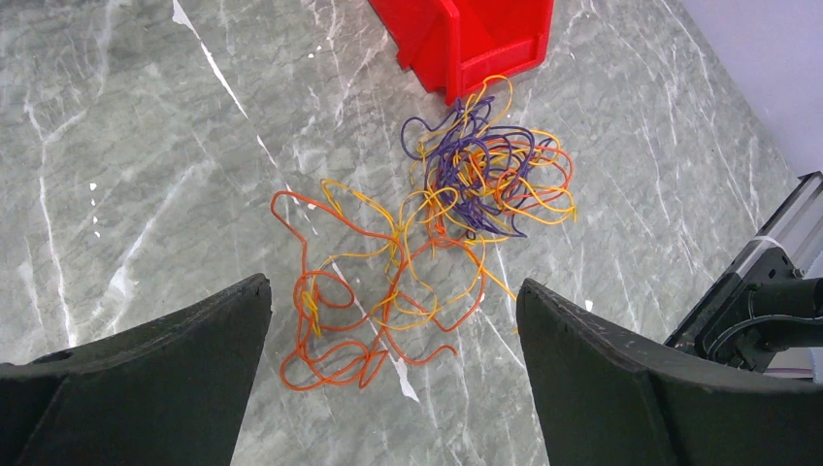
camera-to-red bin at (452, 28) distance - 11.3 inches
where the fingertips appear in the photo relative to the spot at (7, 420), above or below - above
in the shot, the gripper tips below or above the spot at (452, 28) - below
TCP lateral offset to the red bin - right by 1.3 inches
